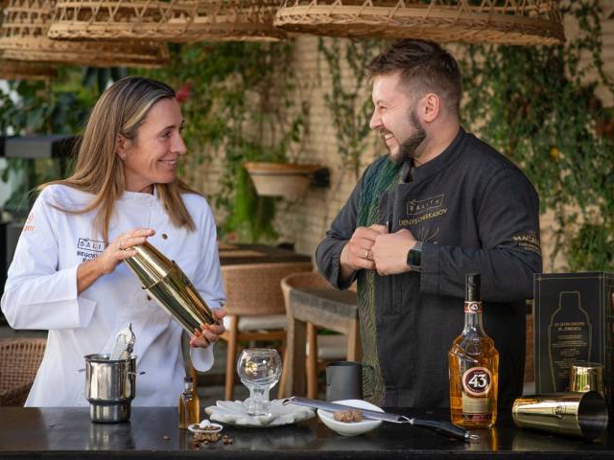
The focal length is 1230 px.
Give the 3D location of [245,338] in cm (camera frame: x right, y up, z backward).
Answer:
(-34, -59, -670)

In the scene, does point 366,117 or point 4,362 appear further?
point 366,117

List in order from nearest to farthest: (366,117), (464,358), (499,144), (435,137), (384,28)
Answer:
(464,358), (435,137), (384,28), (499,144), (366,117)

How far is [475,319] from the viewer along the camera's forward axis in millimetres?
2708

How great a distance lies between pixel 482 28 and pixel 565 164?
2.62 meters

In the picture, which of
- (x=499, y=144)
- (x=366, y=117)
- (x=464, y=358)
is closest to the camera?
(x=464, y=358)

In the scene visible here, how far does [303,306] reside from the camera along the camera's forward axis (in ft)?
18.1

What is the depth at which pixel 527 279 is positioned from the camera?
305cm

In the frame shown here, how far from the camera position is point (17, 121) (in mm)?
11078

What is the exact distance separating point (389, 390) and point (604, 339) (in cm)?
70

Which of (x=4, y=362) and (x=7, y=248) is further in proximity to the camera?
(x=7, y=248)

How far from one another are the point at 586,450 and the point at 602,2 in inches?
158

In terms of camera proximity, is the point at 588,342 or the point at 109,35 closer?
the point at 588,342

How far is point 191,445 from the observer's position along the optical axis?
2570mm

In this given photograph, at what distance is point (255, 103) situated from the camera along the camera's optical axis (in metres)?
11.1

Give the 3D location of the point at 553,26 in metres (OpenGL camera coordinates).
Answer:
(0.85, 0.70, -4.22)

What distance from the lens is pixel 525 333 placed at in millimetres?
3252

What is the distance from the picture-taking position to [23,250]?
3.25 m

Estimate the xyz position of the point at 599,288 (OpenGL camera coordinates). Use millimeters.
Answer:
(656, -132, -2754)

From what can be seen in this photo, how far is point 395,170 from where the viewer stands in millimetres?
3358

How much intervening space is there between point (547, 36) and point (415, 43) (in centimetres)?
108

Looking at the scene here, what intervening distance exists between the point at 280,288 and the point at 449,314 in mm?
3405

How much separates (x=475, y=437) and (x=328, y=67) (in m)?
7.22
